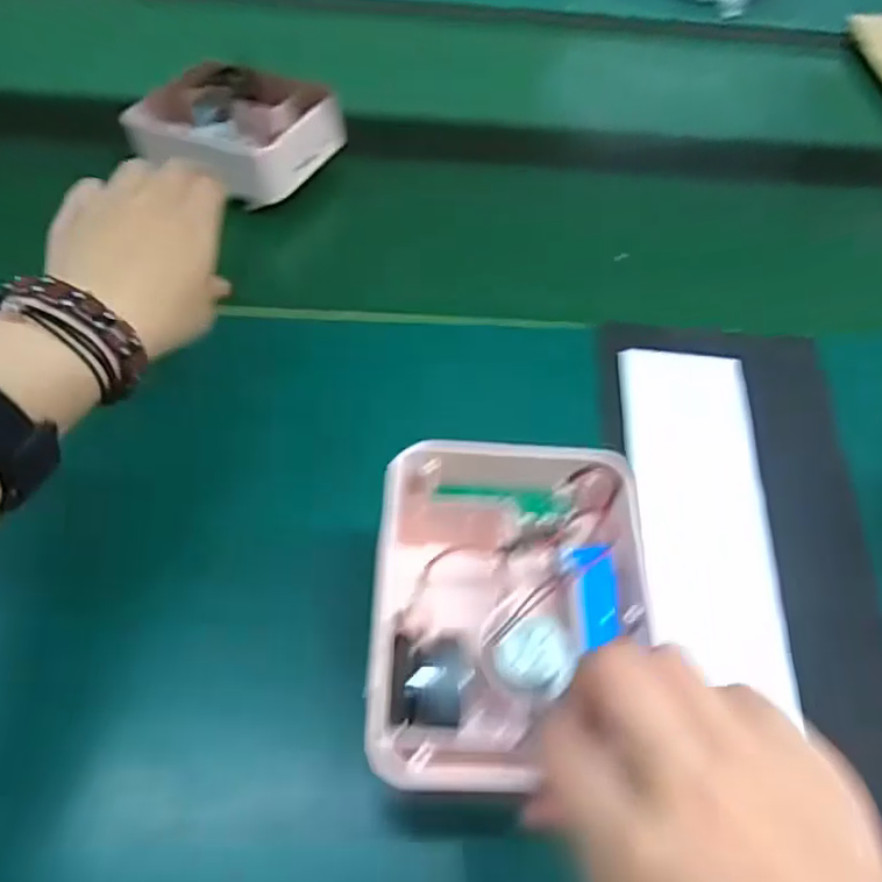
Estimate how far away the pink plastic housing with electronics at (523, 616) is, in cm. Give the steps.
Opposite edges: (505, 444), (505, 793)
True span ≈ 13.1 cm
Span in the image = 793 − 444 = 349 px
Focal length ≈ 710 px
Depth = focal length × true span ÷ span in the image = 710 × 13.1 ÷ 349 = 26.7 cm
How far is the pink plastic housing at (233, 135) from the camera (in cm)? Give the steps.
Opposite edges: (119, 116), (346, 139)
True span ≈ 16.2 cm
Span in the image = √((346 − 119)² + (139 − 116)²) = 228 px
Depth = focal length × true span ÷ span in the image = 710 × 16.2 ÷ 228 = 50.4 cm
